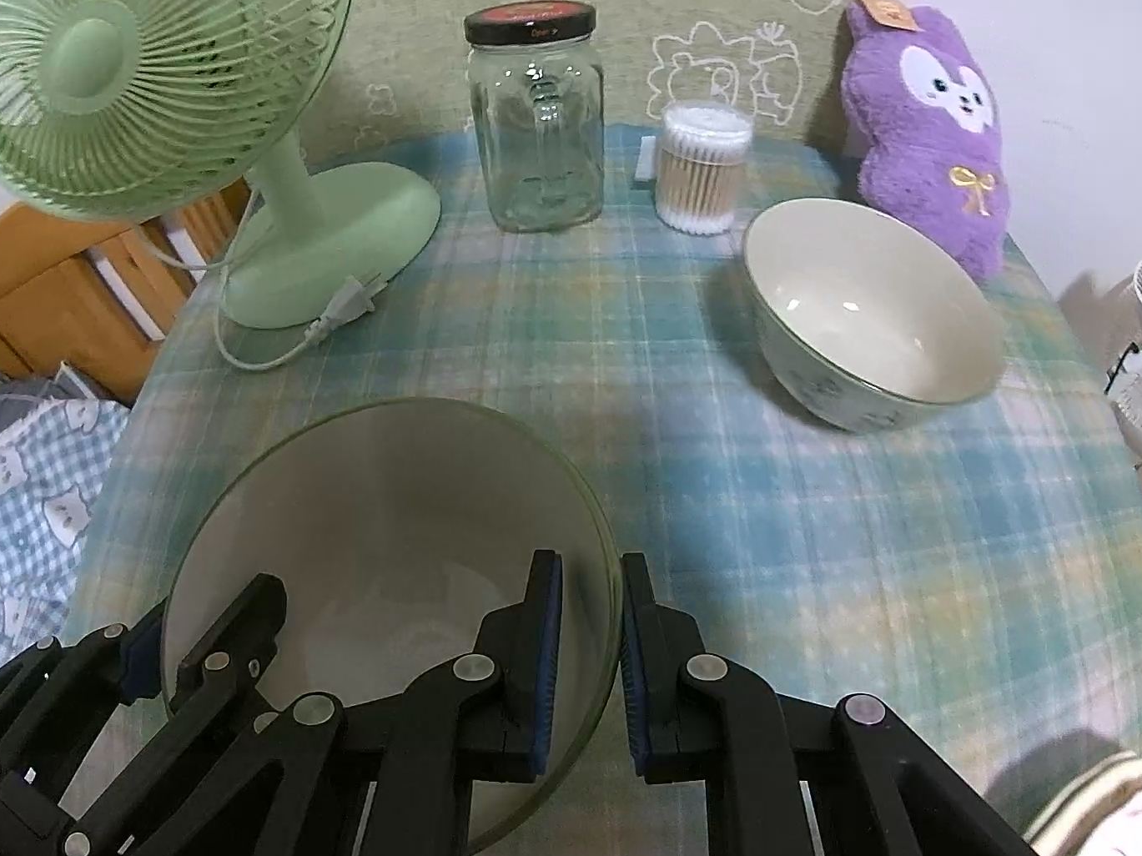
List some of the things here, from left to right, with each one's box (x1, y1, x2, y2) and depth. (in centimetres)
- white ceramic bowl: [163, 399, 621, 850], 16.2 cm
- glass jar: [465, 0, 603, 231], 21.7 cm
- cotton swab container: [655, 101, 753, 235], 25.6 cm
- white ceramic bowl: [743, 199, 1004, 432], 23.2 cm
- purple plush toy: [842, 0, 1009, 280], 23.3 cm

